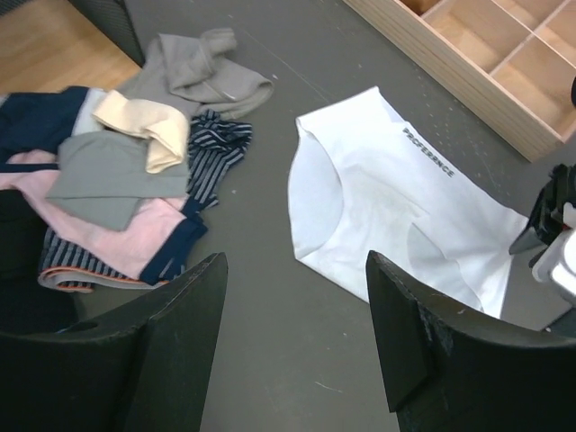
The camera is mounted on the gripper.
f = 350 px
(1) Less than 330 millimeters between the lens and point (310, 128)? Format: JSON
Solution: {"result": false}
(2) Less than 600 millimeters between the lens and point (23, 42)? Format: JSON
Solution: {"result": true}
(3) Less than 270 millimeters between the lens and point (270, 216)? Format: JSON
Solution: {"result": false}
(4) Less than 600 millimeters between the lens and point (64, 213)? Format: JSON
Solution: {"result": true}
